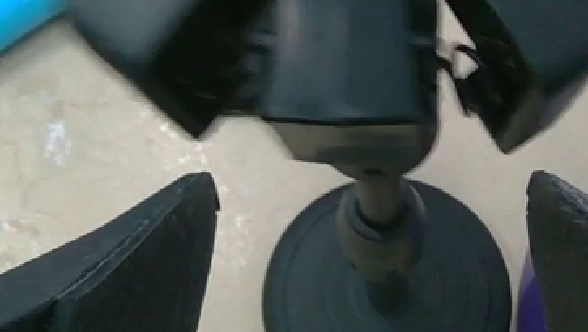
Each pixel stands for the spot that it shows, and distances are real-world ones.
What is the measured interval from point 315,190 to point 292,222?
2.1 cm

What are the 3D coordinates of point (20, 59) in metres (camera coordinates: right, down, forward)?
(-0.144, -0.058, 0.388)

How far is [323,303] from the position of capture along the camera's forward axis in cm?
30.9

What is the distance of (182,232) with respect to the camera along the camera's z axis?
13.1 cm

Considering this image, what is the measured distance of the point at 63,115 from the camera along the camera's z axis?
0.37m

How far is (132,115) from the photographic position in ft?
1.21

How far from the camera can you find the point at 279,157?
350 mm

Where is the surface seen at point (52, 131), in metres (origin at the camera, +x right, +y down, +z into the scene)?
(-0.121, -0.018, 0.371)

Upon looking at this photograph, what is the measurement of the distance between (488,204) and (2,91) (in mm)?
256

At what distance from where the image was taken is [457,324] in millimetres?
298

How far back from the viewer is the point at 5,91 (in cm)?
38.2

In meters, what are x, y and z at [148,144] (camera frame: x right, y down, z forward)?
(-0.072, -0.011, 0.362)

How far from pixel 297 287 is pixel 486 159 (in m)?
0.11

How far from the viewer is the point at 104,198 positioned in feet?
1.17

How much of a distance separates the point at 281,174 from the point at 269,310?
6.7 centimetres

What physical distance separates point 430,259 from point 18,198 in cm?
20.2

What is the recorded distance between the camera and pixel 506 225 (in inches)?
12.79

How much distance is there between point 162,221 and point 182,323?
21 mm
